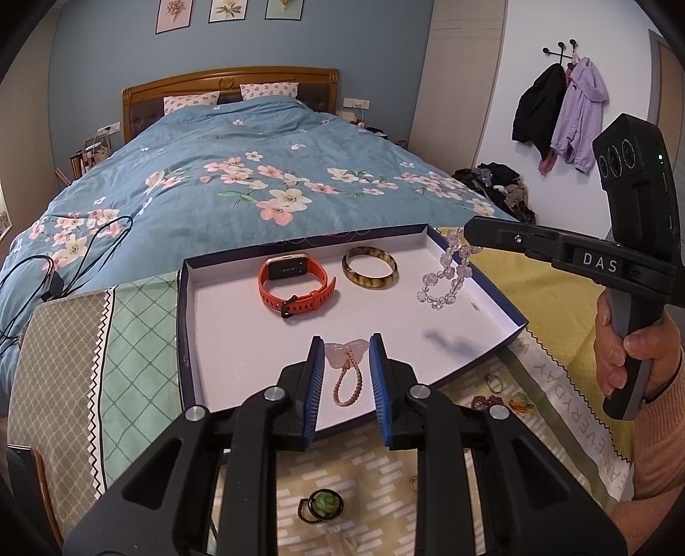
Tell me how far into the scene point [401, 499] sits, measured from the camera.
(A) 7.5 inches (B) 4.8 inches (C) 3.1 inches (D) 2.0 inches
B
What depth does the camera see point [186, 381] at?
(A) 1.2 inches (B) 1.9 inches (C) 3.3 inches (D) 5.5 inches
D
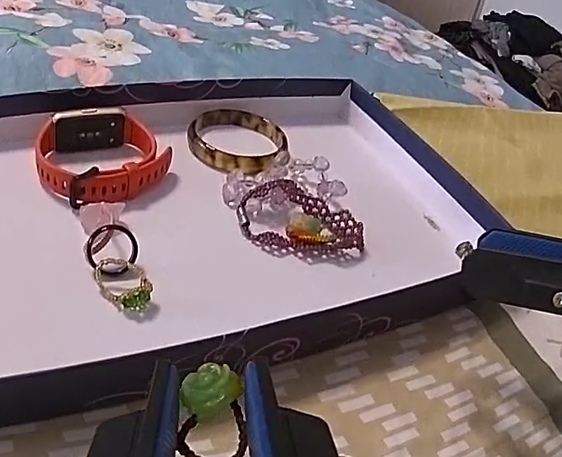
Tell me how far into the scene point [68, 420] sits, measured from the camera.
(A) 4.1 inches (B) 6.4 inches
B
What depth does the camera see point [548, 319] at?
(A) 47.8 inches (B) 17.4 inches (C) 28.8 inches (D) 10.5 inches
D
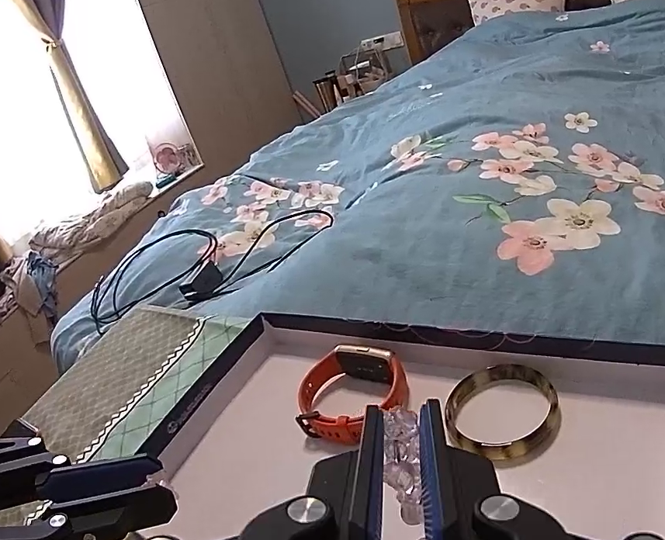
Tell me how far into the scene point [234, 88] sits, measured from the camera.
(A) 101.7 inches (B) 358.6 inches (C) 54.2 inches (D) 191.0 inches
A
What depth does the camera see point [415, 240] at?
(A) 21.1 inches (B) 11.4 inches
A
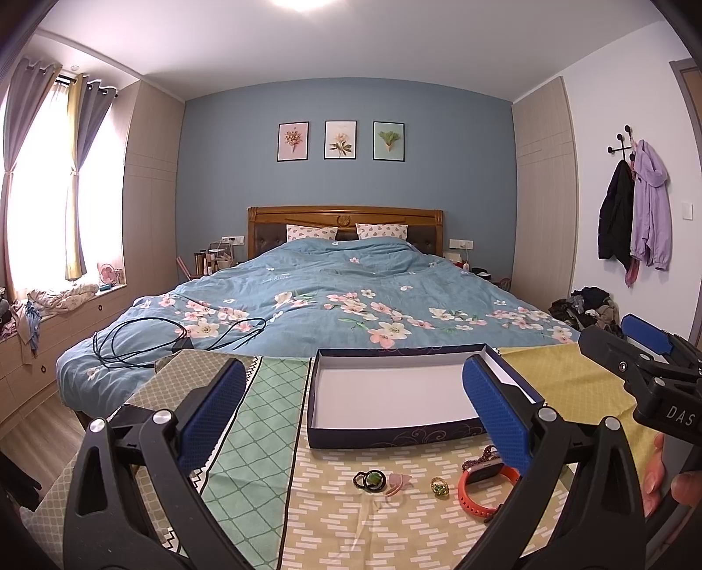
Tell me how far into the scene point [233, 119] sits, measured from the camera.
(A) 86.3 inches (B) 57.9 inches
A
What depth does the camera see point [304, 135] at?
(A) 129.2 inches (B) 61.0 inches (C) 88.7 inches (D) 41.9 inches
C
